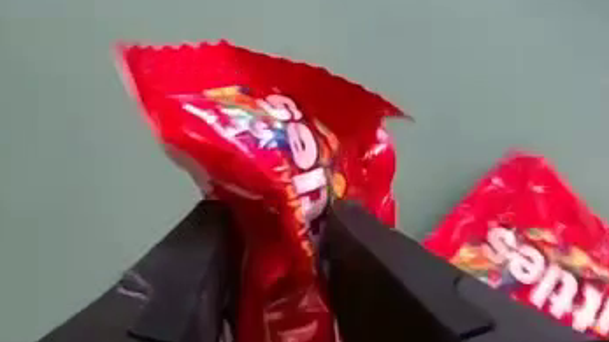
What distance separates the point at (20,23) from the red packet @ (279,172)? From the point at (20,23) to the red packet @ (279,172) it is 0.170 meters.
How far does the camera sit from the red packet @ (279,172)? Seen from the camera, the red packet @ (279,172) lies at a depth of 0.094 meters.
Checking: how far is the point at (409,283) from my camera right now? From the lens, the point at (409,283) is about 0.076 meters away.
